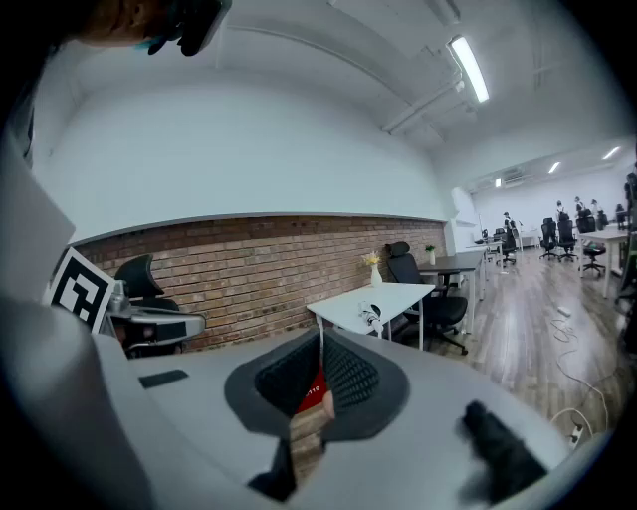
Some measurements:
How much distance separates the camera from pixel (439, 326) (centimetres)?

It's roughly 126.0 centimetres from the lens.

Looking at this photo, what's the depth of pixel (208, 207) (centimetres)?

74.2 centimetres.

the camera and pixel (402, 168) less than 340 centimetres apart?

yep

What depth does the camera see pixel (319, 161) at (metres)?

Close to 1.145 metres.

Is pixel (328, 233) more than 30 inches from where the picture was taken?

yep

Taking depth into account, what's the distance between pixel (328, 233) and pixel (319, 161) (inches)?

Somewhere around 24.4 inches.

